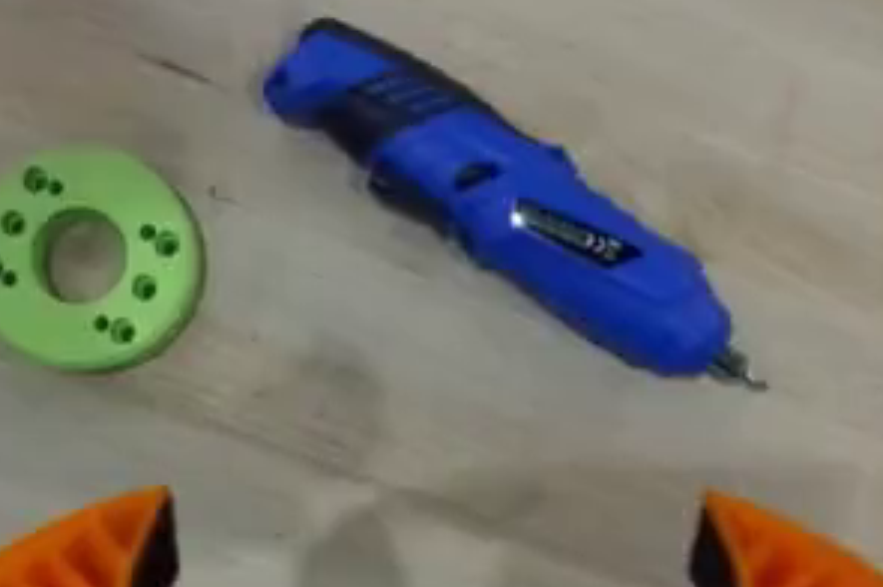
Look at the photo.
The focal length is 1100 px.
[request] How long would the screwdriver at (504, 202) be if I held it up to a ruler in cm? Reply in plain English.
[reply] Best guess, 21.8 centimetres.
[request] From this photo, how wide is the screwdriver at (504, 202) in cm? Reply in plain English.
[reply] Just about 5.2 centimetres.
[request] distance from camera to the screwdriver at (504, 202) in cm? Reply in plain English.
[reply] Close to 40.7 centimetres.
